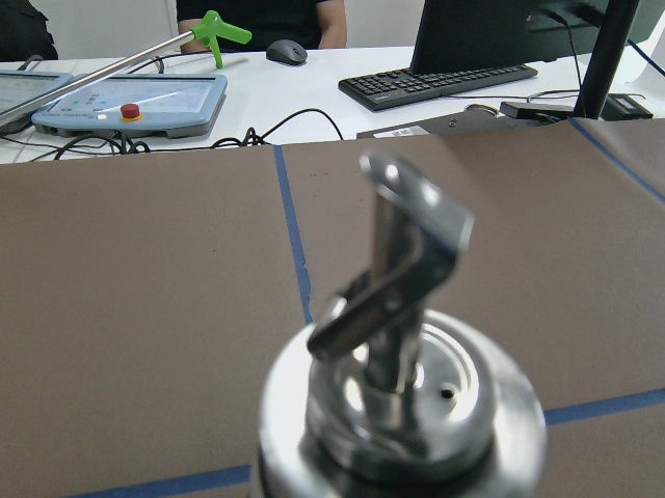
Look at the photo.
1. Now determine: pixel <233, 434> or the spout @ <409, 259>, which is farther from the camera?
pixel <233, 434>
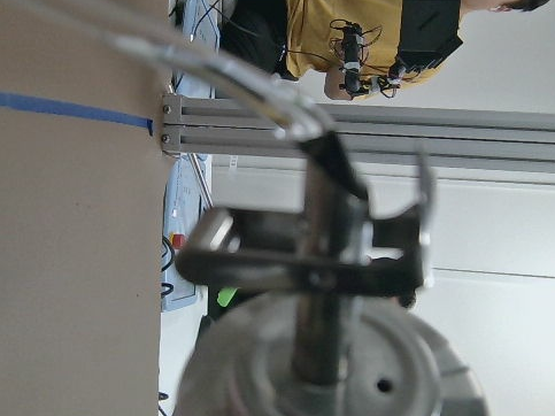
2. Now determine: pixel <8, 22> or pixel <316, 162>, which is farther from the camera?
pixel <8, 22>
